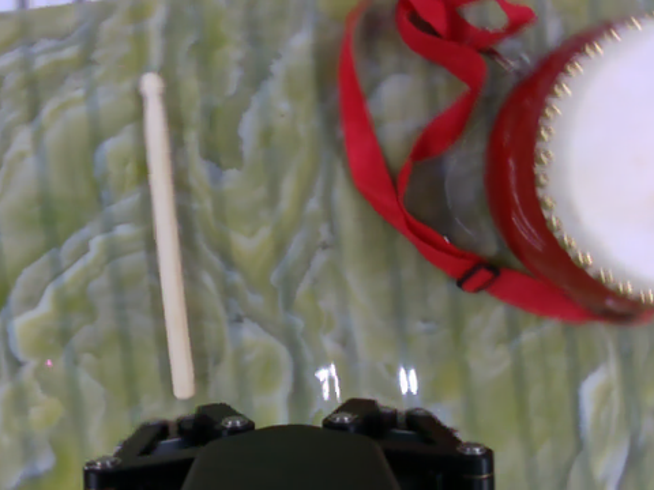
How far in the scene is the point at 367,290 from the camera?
45.0cm

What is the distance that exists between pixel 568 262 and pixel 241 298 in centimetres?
21.8

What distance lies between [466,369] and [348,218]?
0.463 ft

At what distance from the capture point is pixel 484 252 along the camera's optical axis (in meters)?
0.455

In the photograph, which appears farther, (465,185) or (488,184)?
(465,185)

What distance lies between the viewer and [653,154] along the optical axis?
34.3 cm

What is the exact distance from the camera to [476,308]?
1.495 ft

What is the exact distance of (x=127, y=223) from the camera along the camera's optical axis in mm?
435

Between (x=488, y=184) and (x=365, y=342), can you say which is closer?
(x=488, y=184)

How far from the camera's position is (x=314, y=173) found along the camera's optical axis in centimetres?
44.4

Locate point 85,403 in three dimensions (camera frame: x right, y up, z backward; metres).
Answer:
(-0.175, -0.115, -0.437)

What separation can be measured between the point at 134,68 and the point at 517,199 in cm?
27.4

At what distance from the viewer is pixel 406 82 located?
44.7 centimetres

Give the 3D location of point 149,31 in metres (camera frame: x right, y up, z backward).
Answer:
(-0.126, 0.150, -0.432)

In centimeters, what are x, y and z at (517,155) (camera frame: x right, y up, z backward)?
(11.3, 5.3, -37.6)

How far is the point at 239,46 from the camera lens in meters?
0.437

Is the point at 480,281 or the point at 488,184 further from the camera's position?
the point at 480,281

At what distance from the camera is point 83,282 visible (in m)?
0.434

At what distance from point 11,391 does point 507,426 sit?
1.188 feet

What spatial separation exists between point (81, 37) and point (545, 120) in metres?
0.314

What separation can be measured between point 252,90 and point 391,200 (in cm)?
12.6
